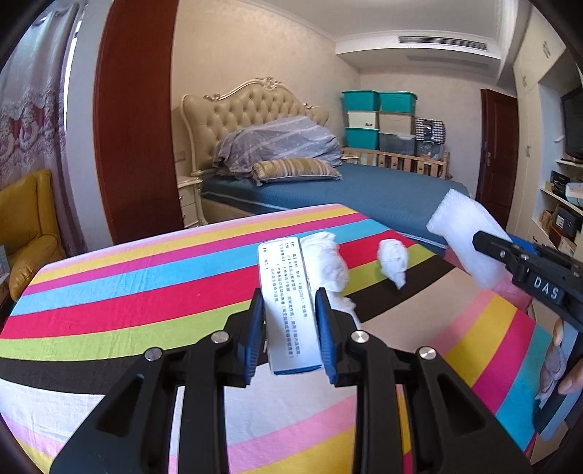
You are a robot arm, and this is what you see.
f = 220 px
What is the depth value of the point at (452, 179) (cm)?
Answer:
Approximately 308.2cm.
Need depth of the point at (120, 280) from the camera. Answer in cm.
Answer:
Approximately 27.4cm.
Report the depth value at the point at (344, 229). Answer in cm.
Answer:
Approximately 41.8cm.
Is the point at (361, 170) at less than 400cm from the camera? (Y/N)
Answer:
Y.
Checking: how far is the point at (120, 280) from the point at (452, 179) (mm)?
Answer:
Approximately 4313mm.
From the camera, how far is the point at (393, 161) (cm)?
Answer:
Approximately 293.9cm.
